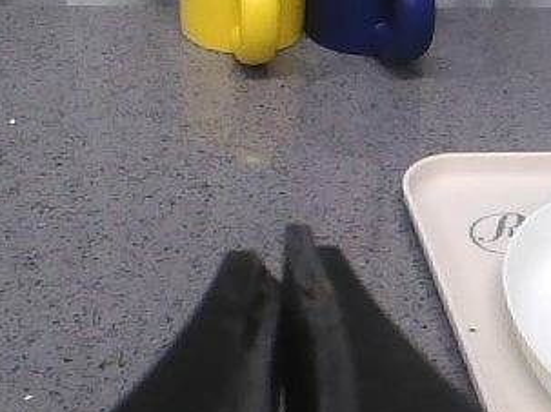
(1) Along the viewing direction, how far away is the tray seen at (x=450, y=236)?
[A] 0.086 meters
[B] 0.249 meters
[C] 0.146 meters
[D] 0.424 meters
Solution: [D]
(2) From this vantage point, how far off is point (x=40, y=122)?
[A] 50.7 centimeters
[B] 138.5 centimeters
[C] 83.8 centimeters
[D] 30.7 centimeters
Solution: [A]
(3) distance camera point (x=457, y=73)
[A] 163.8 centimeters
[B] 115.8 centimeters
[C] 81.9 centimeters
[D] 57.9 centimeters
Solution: [D]
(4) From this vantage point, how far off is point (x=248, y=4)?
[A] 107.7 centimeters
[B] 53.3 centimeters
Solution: [B]
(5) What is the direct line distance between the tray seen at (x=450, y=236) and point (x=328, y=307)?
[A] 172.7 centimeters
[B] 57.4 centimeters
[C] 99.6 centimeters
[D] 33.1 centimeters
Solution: [D]
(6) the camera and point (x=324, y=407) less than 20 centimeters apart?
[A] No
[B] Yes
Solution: [B]
